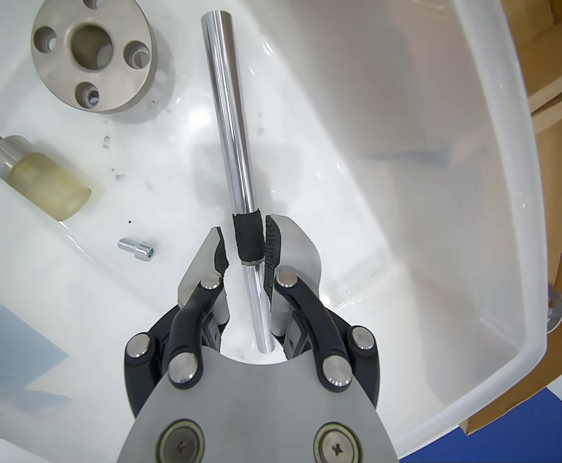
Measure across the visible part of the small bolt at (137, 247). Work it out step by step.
Real size: about 2.3 cm
Opposite edges: (119, 241), (153, 254)
Size in the image = sqrt((153 - 119)^2 + (254 - 241)^2) = 36 px
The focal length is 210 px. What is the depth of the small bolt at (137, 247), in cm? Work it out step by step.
Depth = focal length * real size / size in the image = 210 * 2.3 / 36 = 13.4 cm
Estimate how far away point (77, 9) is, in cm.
8.0
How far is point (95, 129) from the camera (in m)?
0.119
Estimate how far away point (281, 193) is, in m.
0.147
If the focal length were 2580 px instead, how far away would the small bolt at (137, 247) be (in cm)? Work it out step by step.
Depth = focal length * real size / size in the image = 2580 * 2.3 / 36 = 164.8 cm
